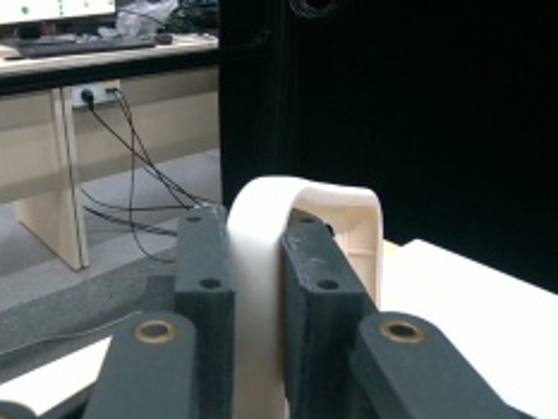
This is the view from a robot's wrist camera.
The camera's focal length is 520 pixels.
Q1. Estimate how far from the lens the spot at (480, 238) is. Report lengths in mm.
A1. roughly 1280 mm

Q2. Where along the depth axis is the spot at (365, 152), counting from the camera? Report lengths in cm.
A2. roughly 141.9 cm

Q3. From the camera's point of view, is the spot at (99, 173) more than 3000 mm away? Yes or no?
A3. no

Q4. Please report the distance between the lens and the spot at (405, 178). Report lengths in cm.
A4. roughly 136.6 cm

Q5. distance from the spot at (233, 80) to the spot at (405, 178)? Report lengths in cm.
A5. roughly 52.6 cm

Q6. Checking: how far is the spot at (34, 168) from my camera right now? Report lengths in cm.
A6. roughly 157.1 cm

